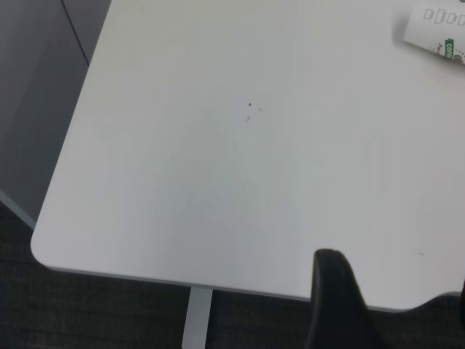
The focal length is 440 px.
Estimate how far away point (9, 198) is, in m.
0.901
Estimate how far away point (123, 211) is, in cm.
51.3
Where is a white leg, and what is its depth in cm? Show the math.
Location: (197, 320)
Edges: (186, 317), (208, 320)
Size in the image = sqrt((208 - 186)^2 + (320 - 317)^2) = 22 px
Actual size: about 5.7 cm
Distance = focal length * actual size / size in the image = 440 * 5.7 / 22 = 114.0 cm
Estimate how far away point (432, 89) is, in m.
0.581
